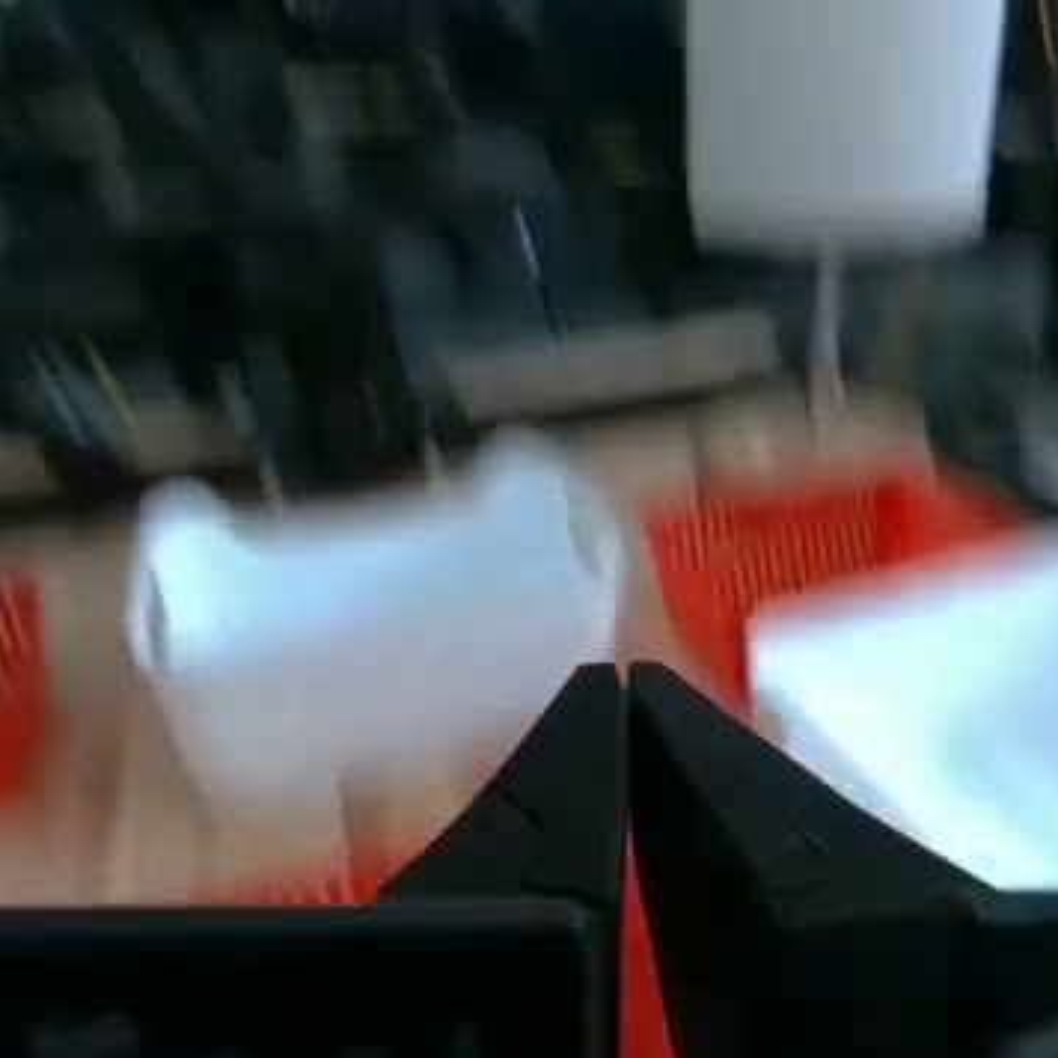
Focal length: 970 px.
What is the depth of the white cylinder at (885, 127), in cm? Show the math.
True span ~ 15.0 cm
Edges: (690, 127), (991, 127)
Span in the image = 991 - 690 = 301 px
Distance = focal length * true span / span in the image = 970 * 15.0 / 301 = 48.3 cm
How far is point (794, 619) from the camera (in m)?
0.338
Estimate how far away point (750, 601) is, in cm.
50.0
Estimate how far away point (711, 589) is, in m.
0.498
